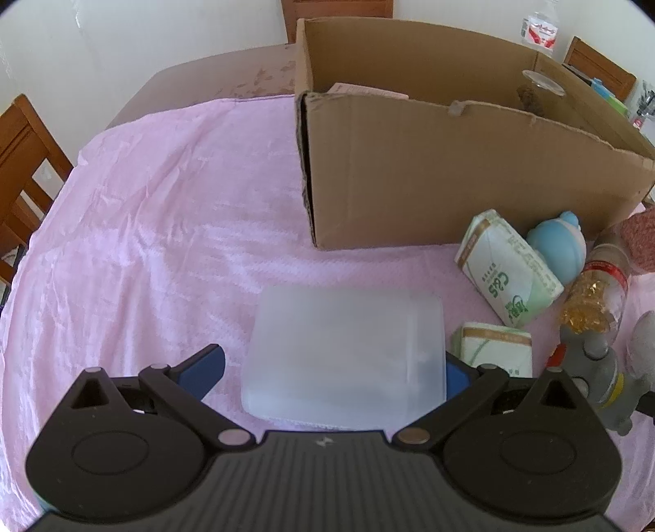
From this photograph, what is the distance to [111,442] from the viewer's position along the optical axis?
4.8cm

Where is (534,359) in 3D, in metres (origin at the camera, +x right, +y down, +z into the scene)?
(0.126, 0.051, 0.147)

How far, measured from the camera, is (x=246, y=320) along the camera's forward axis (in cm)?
16.8

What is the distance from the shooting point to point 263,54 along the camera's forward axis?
1.451ft

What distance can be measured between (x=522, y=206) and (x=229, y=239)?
0.19 meters

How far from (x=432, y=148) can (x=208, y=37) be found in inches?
44.16

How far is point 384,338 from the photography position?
0.12 meters

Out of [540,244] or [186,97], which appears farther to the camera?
[186,97]

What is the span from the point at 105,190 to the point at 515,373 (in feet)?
1.18

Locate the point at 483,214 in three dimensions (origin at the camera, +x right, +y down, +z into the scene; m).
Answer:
(0.087, -0.033, 0.149)

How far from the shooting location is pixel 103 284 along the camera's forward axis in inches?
7.14

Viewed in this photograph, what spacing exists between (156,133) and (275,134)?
15.3cm

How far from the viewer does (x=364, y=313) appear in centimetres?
12.3

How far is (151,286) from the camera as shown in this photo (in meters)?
0.18

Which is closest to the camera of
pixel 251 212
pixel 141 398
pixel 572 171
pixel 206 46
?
pixel 141 398

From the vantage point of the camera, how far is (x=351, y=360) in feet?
0.38

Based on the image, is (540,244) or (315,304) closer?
(315,304)

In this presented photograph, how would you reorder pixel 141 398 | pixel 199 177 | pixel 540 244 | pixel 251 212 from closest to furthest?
1. pixel 141 398
2. pixel 540 244
3. pixel 251 212
4. pixel 199 177

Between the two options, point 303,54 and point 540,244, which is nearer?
point 303,54

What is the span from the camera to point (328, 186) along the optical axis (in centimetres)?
14.6

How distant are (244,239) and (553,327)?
21.6 centimetres

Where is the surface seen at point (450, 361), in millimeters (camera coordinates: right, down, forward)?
(48, 33, 106)

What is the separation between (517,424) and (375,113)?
11.6 centimetres
